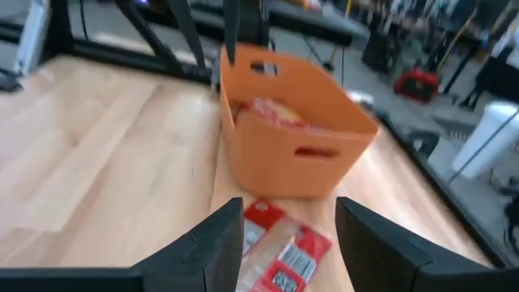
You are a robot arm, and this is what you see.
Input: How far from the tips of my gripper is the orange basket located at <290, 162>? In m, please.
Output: 0.225 metres
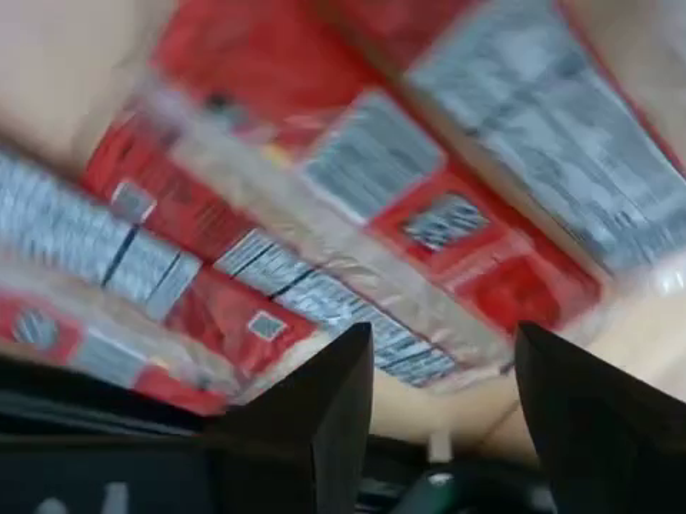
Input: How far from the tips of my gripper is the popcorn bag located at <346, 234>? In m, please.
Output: 0.064 metres
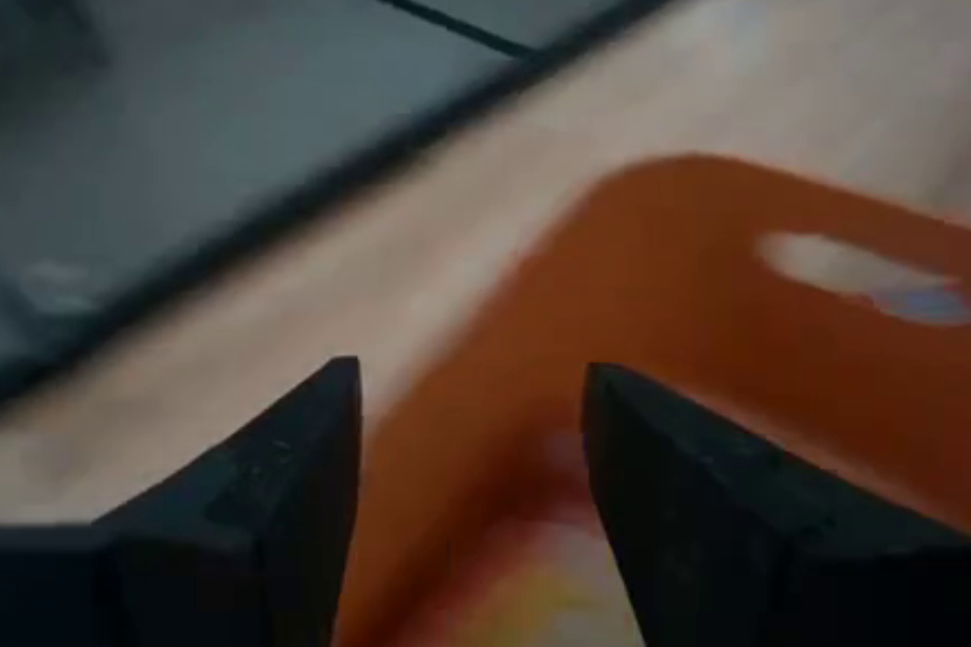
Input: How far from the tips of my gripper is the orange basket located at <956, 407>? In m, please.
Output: 0.230 metres
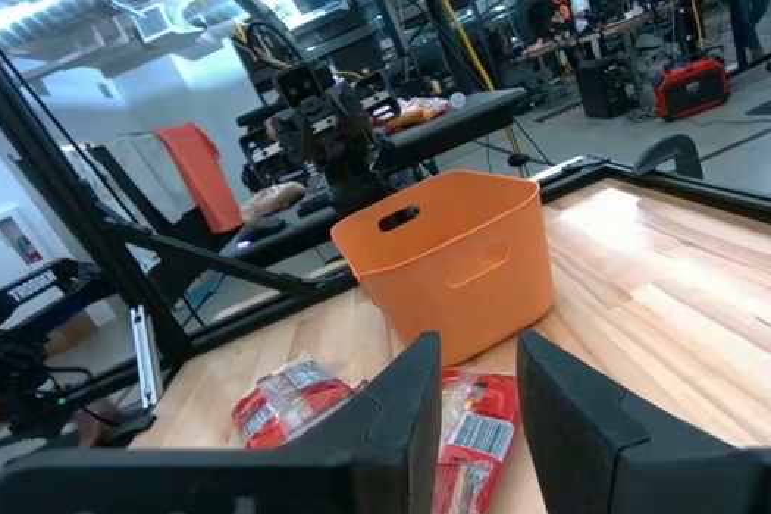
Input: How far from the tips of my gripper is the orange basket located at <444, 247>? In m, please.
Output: 0.280 metres
